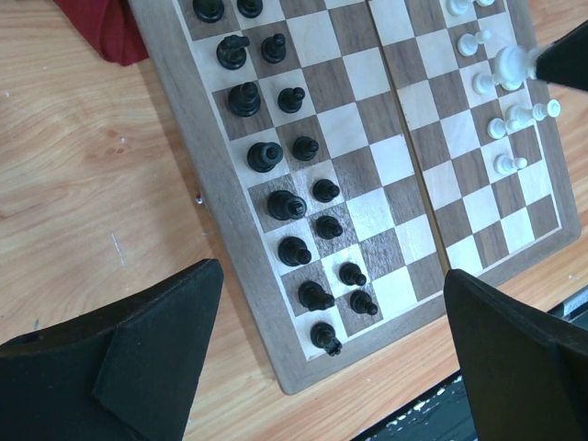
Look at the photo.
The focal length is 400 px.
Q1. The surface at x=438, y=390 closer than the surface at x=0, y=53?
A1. No

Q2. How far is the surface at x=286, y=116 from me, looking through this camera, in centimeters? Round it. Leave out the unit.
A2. 26

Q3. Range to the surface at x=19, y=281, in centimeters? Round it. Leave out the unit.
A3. 25

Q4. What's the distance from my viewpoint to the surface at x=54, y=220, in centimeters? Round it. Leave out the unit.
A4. 25

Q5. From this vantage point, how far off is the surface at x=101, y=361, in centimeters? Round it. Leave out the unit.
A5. 8

